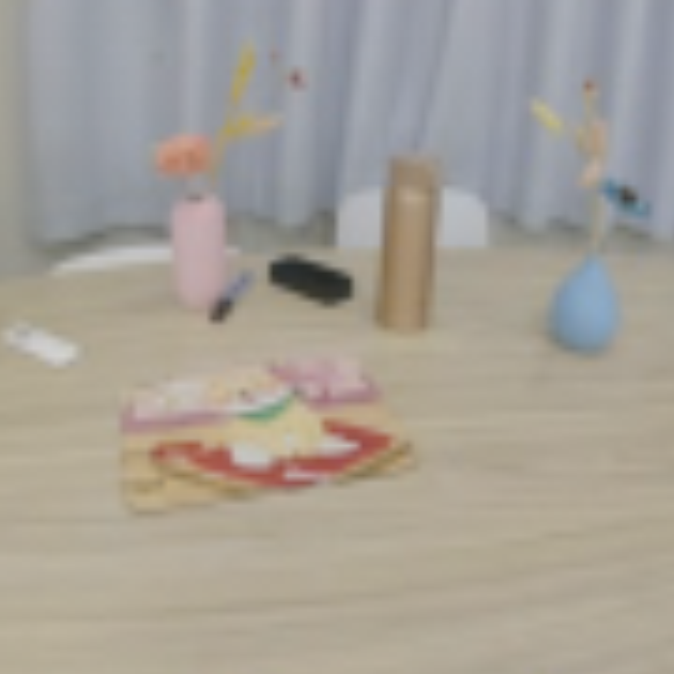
* **pixel x=303, y=640–the blue vase near x=587, y=280 distance:** 21.8 in
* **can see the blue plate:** no
* **range pixel x=243, y=161 to pixel x=333, y=340:** 28.7 in
* **pixel of the tan bottle-like container:** x=408, y=243
* **pixel x=258, y=632 depth (from camera):** 15.6 in
